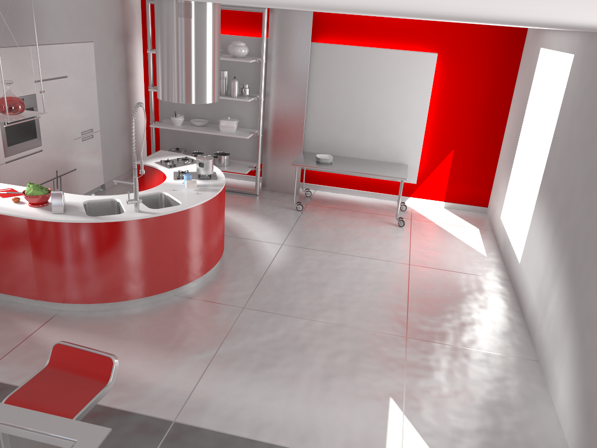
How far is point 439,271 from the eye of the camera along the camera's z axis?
581 centimetres

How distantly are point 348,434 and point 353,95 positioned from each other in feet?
16.4

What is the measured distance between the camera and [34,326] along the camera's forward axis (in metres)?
4.31

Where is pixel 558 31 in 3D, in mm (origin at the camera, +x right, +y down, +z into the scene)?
(2654, -1964, 5270)

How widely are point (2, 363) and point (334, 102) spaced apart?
5.21 meters

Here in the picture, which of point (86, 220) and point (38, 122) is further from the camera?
point (38, 122)

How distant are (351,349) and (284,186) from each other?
13.0ft

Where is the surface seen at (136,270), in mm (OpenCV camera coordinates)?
(-1424, 406, 4534)

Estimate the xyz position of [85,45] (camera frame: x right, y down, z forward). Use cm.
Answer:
(-271, -227, 657)

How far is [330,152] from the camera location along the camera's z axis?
7.60 m

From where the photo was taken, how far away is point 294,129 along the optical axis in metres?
7.52

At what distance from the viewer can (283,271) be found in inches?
218

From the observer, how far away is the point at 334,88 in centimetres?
727

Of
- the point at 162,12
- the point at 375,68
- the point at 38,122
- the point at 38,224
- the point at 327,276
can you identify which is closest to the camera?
the point at 38,224

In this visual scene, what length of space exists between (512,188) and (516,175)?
16 centimetres

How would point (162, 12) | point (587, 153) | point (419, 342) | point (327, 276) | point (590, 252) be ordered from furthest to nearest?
point (327, 276)
point (162, 12)
point (419, 342)
point (587, 153)
point (590, 252)

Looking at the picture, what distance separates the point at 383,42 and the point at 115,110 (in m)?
3.94

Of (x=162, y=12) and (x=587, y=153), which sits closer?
(x=587, y=153)

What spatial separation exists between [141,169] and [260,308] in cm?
165

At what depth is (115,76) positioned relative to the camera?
7.33m

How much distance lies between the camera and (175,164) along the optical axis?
19.0 ft

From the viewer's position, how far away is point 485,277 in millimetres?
5746

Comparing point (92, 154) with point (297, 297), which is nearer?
point (297, 297)
